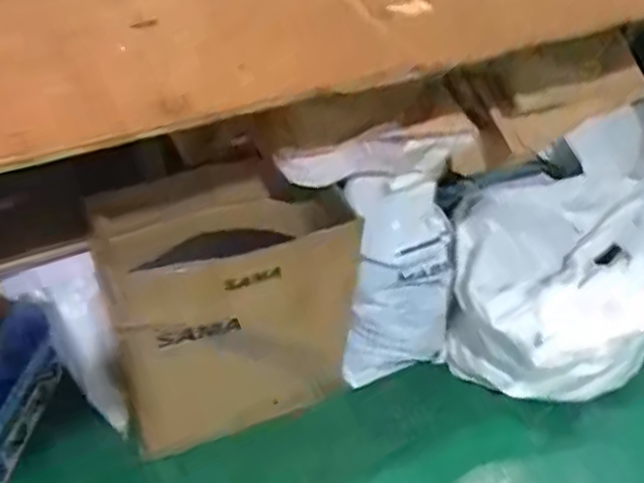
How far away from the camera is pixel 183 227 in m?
1.348

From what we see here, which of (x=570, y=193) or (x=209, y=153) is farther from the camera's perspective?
(x=570, y=193)

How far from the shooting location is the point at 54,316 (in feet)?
4.730

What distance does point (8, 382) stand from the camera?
134.8 centimetres

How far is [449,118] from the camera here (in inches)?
53.94

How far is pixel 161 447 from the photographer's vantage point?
148.0cm

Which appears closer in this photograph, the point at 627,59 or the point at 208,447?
the point at 208,447

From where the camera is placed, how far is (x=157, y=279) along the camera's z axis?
1.140 meters

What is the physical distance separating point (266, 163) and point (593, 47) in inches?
35.27

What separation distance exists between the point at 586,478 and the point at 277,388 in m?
0.770

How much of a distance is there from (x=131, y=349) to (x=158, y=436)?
12.12 inches

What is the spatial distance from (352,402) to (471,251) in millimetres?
469

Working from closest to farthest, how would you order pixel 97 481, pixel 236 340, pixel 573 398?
pixel 236 340 < pixel 97 481 < pixel 573 398

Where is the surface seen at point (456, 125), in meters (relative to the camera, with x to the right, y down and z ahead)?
(0.286, -0.247, 1.384)

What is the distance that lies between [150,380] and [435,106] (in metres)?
0.856

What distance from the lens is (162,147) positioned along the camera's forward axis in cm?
123.6

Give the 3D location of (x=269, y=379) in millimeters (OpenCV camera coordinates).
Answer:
(-114, 298, 1412)

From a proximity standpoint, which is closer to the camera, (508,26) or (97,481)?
(97,481)

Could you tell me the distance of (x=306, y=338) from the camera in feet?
4.406

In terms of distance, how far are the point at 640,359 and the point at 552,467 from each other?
0.359 metres

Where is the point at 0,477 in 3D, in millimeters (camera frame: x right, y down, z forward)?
(-667, 490, 1353)

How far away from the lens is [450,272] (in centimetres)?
153.4

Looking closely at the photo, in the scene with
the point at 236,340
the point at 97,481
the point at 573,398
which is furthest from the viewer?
the point at 573,398
